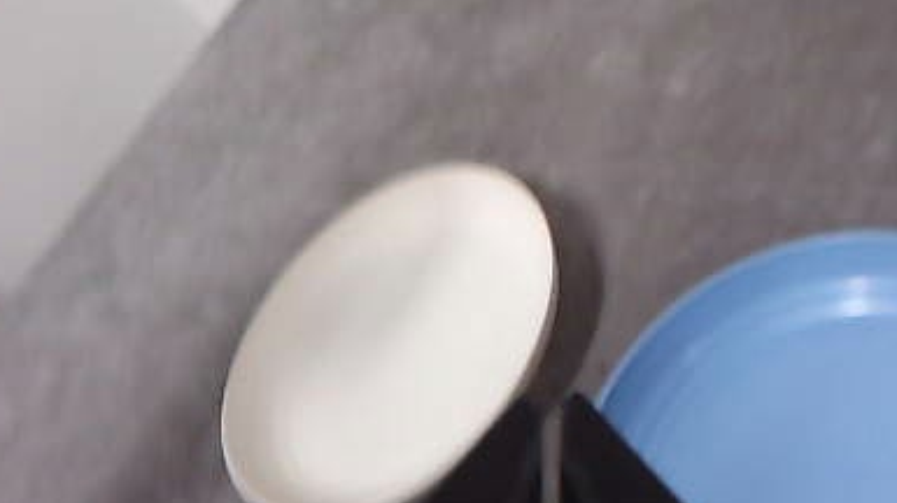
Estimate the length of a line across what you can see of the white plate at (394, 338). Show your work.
Real size ≈ 19.6 cm
Edge pixels: (250, 501), (527, 190)
Apparent size = √((527 − 250)² + (501 − 190)²) = 416 px
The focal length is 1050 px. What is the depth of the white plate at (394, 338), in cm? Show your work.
Depth = focal length × real size ÷ apparent size = 1050 × 19.6 ÷ 416 = 49.5 cm
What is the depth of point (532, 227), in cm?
50.8
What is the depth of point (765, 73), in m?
0.521
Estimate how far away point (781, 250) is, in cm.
41.7
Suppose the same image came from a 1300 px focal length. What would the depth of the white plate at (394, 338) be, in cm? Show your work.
Depth = focal length × real size ÷ apparent size = 1300 × 19.6 ÷ 416 = 61.3 cm
